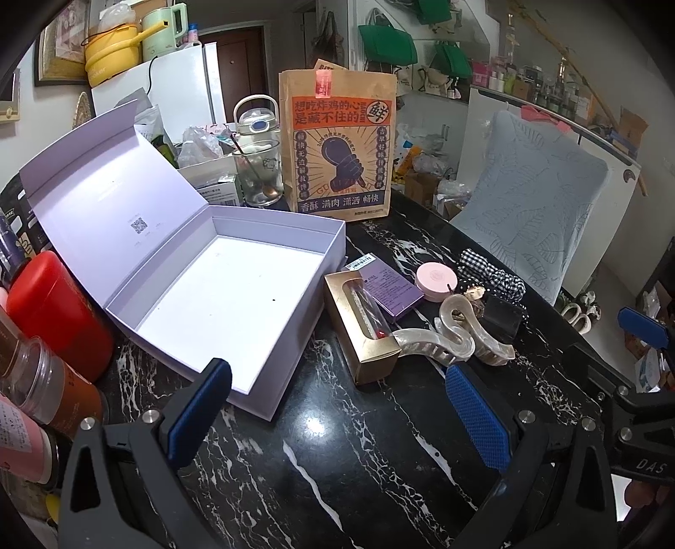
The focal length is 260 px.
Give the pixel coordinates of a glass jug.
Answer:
(258, 169)

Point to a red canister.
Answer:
(55, 304)

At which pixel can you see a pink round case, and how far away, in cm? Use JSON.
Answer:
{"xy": [436, 277], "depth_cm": 28.5}

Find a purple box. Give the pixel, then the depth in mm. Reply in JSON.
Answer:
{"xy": [390, 285], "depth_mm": 286}

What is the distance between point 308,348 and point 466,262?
0.211 m

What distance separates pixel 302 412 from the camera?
0.205 m

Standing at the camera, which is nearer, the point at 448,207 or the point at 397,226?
the point at 397,226

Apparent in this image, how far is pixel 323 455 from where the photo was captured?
17.8 cm

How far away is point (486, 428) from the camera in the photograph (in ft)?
0.225

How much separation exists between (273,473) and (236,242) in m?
0.315

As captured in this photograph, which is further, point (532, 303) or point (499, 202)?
point (499, 202)

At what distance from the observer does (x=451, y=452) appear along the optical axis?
17.1 cm

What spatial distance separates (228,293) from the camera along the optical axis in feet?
0.979

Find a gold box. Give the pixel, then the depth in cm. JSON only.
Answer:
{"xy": [363, 325], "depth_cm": 21.5}

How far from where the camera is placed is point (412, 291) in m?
0.278

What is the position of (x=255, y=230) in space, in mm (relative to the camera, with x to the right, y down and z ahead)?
(-118, -80, 358)

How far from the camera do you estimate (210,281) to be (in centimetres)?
31.4

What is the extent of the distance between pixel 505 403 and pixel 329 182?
13.34 inches

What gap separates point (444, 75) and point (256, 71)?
2602mm

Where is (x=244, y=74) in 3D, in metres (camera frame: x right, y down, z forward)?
(-1.287, -2.969, 2.567)

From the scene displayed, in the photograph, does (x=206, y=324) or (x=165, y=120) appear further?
(x=165, y=120)

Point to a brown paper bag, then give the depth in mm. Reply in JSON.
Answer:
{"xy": [340, 146], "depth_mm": 314}

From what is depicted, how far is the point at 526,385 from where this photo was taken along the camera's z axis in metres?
0.203
